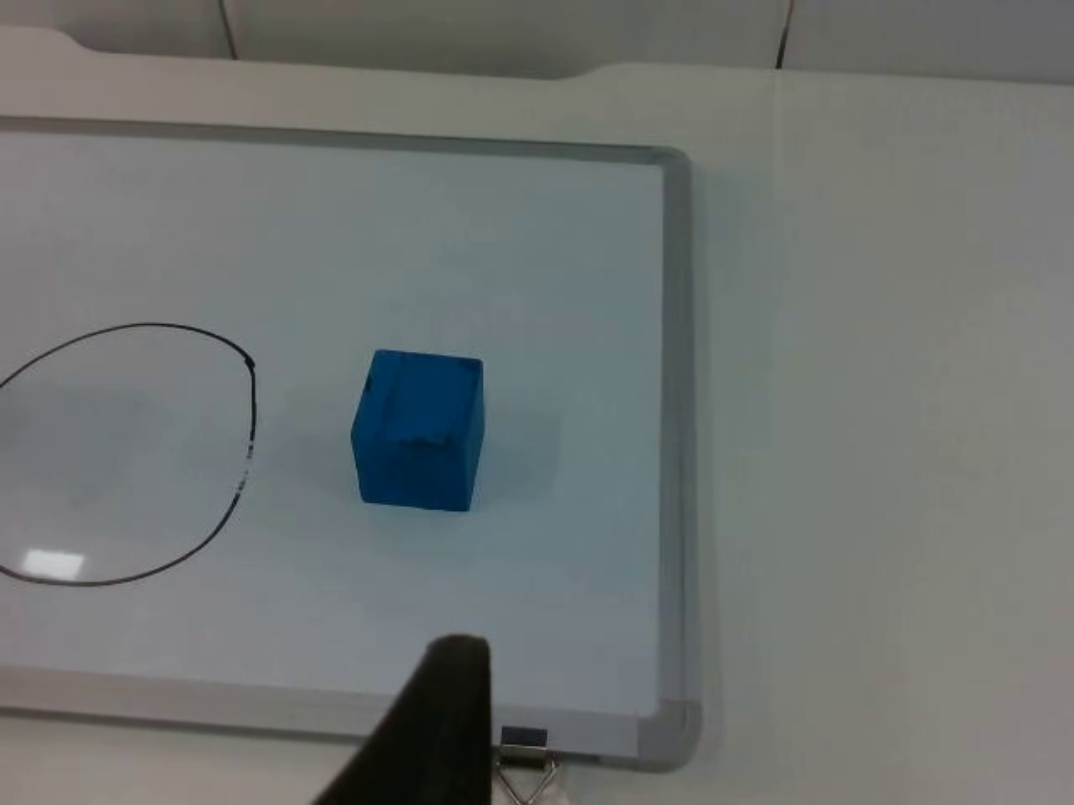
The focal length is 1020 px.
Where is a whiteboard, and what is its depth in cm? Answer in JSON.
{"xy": [505, 218], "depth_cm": 59.5}
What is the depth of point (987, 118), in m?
0.671
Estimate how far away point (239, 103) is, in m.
0.683
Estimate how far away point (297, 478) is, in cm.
47.2
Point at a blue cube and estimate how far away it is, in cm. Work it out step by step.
Pixel: (420, 430)
Edges: (410, 507), (425, 354)
Size in pixels = sqrt((425 - 410)^2 + (507 - 354)^2) = 154 px
Real size ≈ 6.9 cm
Distance = focal length * real size / size in pixels = 1020 * 6.9 / 154 = 45.7 cm
